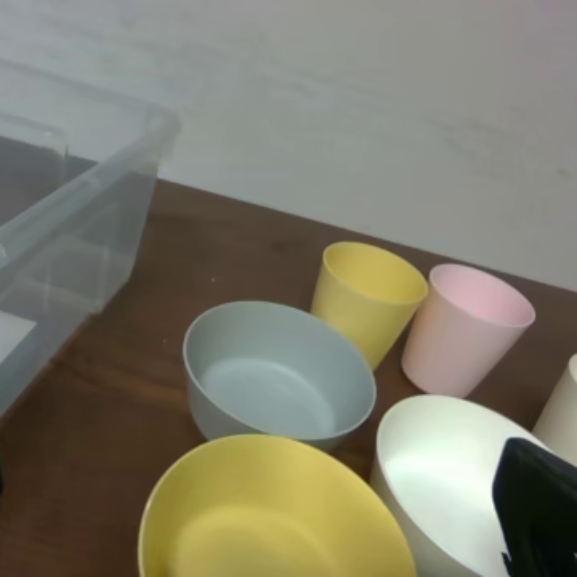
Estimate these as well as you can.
The remaining forward travel before the fingers are even with the grey bowl near (278, 371) is 240 mm.
The remaining forward travel before the fingers are even with the pink cup near (473, 318) is 231 mm.
The remaining forward travel before the fingers are even with the yellow bowl near (260, 510) is 125 mm.
The remaining forward travel before the fingers are even with the yellow cup near (356, 306) is 233 mm.
